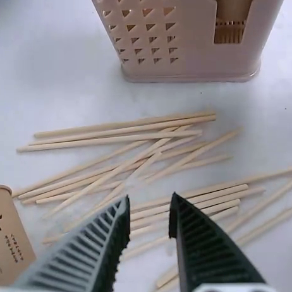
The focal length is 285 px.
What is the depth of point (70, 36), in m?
0.349
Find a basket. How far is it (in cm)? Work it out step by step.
Position in the image: (183, 37)
Endpoints: (110, 41), (266, 41)
Size in the image = 266 - 110 = 156 px
Physical size ~ 13.2 cm
Depth = focal length * physical size / size in the image = 285 * 13.2 / 156 = 24.1 cm
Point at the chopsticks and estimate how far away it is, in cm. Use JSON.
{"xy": [133, 158], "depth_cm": 28.6}
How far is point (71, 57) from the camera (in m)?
0.339
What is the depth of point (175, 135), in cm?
28.4
